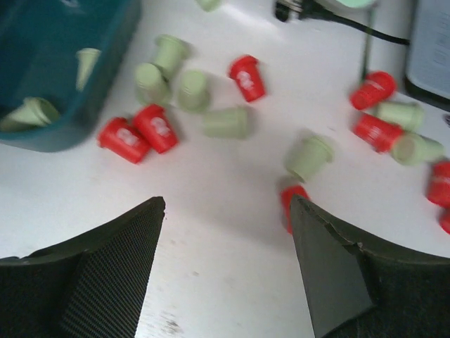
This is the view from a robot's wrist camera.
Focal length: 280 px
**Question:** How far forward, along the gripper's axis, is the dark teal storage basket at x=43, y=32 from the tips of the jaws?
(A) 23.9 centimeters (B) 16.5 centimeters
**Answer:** (A)

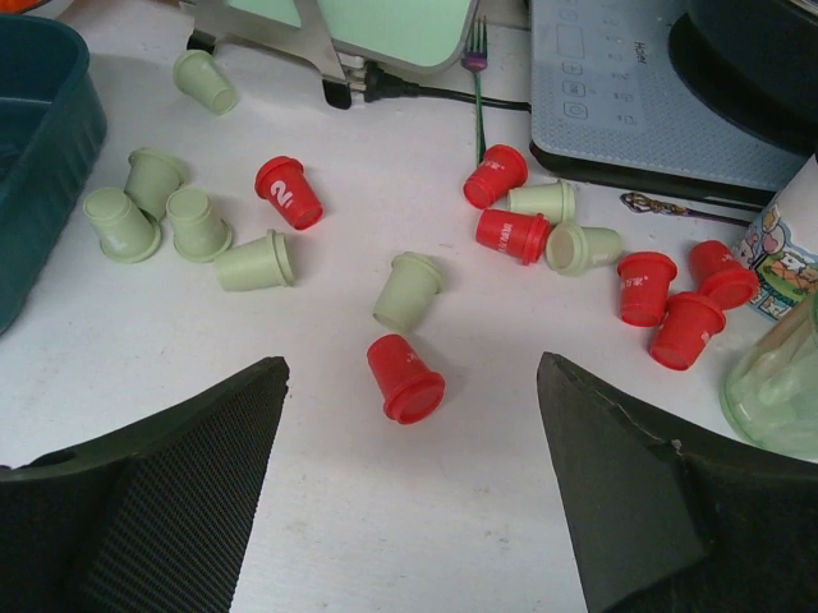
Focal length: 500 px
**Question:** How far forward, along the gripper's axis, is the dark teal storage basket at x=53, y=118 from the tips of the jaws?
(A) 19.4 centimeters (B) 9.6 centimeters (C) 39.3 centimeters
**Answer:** (A)

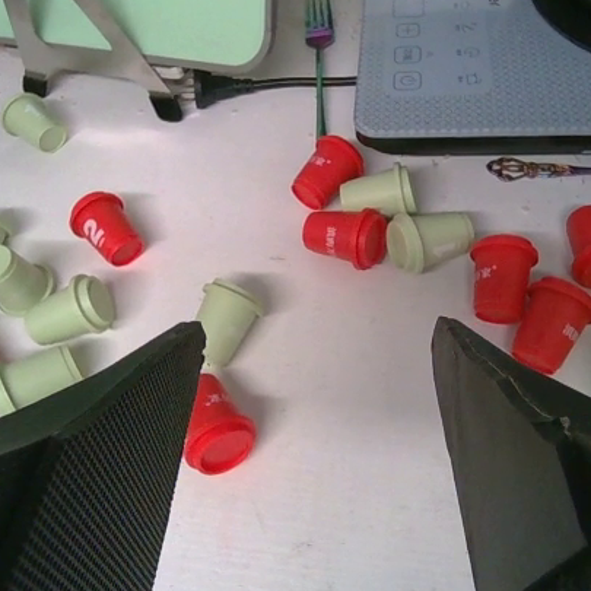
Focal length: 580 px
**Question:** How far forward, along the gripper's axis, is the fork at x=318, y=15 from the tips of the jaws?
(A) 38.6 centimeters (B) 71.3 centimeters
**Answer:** (A)

